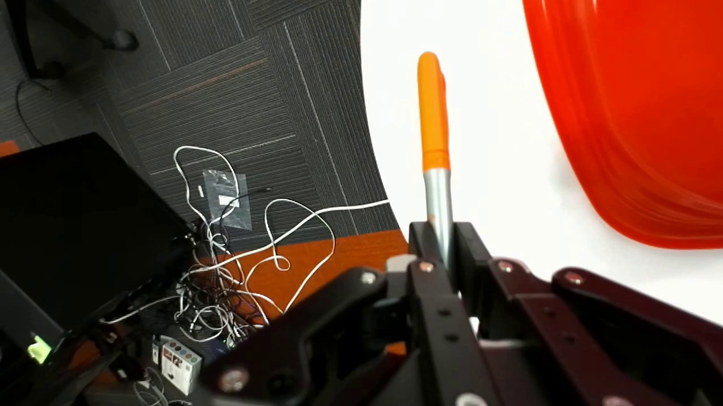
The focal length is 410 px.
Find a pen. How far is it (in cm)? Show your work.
Location: (430, 79)
Endpoints: (422, 162), (449, 160)
Size in the image = sqrt((449 - 422)**2 + (162 - 160)**2) = 27 px
Physical size ~ 1.1 cm
Distance from the camera = focal length * physical size / size in the image = 410 * 1.1 / 27 = 16.7 cm
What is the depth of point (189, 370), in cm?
182.9
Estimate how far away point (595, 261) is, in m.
0.27
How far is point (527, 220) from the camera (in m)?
0.28
